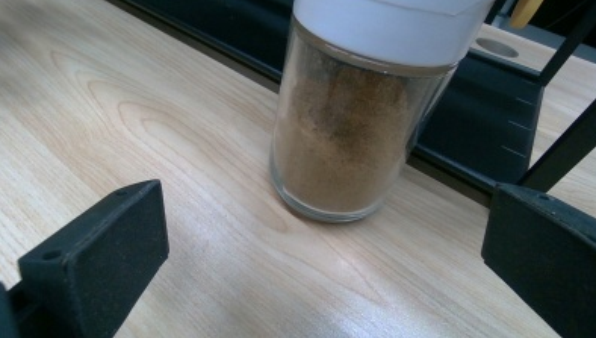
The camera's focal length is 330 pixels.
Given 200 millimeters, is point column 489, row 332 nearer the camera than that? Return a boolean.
True
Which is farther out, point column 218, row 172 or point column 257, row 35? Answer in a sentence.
Point column 257, row 35 is the more distant one.
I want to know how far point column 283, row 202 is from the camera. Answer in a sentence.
I'd estimate 129 millimeters.
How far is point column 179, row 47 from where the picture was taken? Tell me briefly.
204 millimeters, roughly.
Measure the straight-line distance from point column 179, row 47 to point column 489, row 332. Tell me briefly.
About 211 millimeters apart.
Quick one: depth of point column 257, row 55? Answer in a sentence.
It's about 187 millimeters away.
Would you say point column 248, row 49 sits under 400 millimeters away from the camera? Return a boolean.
True
